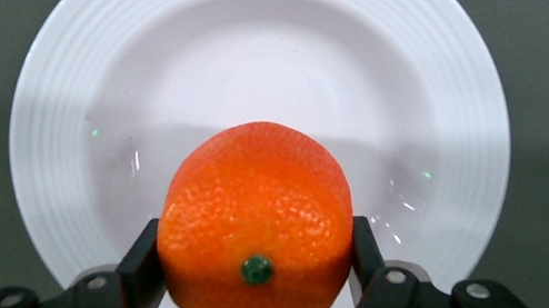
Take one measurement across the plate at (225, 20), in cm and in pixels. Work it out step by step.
Physical size ≈ 21.3 cm
Edge pixels: (15, 96), (504, 102)
Apparent size = sqrt((504 - 15)^2 + (102 - 96)^2) = 489 px
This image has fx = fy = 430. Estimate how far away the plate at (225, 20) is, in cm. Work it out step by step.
Distance from the camera = focal length * physical size / apparent size = 430 * 21.3 / 489 = 18.7 cm
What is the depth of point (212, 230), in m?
0.12
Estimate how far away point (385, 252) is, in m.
0.22
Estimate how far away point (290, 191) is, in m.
0.13
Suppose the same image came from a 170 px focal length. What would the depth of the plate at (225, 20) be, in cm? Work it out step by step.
Distance from the camera = focal length * physical size / apparent size = 170 * 21.3 / 489 = 7.4 cm
